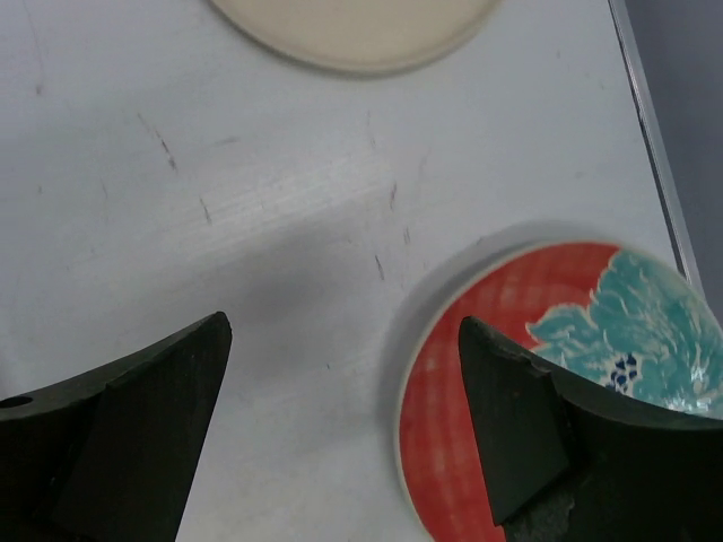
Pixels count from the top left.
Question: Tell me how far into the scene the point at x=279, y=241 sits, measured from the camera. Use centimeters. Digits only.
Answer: 25.3

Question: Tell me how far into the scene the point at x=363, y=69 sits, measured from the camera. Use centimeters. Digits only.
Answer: 24.4

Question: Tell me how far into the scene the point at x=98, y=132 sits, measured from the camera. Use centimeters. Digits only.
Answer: 23.3

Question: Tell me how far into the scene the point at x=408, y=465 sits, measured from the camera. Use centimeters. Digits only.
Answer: 24.9

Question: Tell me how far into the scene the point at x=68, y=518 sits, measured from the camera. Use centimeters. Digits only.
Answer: 7.1

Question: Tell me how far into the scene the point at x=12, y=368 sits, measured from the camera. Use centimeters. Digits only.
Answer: 23.8

